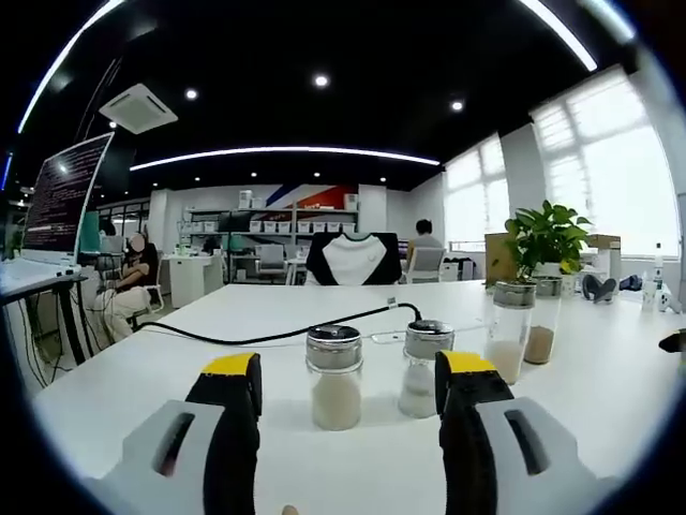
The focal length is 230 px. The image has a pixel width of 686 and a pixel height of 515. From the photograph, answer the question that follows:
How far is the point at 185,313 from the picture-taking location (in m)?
0.413

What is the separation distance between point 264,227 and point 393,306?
192.34 inches

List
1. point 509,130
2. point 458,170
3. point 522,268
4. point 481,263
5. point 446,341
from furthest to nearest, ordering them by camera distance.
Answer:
1. point 458,170
2. point 481,263
3. point 509,130
4. point 522,268
5. point 446,341

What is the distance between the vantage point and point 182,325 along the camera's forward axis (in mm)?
338

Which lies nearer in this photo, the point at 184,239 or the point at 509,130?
the point at 509,130

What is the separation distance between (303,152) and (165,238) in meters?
4.059

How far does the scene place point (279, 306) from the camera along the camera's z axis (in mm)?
579

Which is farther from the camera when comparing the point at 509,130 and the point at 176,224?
the point at 176,224

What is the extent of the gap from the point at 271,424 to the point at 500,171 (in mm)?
3443

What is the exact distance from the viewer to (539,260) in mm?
601

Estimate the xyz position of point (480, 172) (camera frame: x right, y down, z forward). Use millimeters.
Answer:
(2027, -1295, 2903)

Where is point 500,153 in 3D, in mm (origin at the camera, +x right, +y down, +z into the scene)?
(2099, -1424, 2405)

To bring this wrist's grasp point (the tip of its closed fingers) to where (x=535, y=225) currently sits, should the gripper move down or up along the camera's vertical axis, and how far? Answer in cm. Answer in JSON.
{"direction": "up", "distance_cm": 15.8}

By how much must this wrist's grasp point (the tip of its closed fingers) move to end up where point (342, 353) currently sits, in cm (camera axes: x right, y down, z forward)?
(-0.3, 2.0, 2.8)

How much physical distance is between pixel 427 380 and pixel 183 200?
6.277 meters

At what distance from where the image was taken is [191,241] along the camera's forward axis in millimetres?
4395

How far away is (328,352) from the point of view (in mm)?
151

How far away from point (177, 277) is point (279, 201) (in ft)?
9.883

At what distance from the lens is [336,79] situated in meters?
2.102

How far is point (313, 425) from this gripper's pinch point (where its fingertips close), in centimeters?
10.9

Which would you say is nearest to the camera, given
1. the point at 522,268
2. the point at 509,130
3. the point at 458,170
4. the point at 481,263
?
the point at 522,268

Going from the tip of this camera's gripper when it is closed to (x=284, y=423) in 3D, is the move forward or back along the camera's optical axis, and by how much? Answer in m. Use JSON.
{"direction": "forward", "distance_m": 0.030}

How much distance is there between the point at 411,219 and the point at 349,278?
4639 millimetres

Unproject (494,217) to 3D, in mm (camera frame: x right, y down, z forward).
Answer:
(2059, -546, 2703)

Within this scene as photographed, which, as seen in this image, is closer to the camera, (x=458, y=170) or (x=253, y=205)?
(x=458, y=170)

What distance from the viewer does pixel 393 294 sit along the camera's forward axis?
2.590ft

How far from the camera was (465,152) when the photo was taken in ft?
10.551
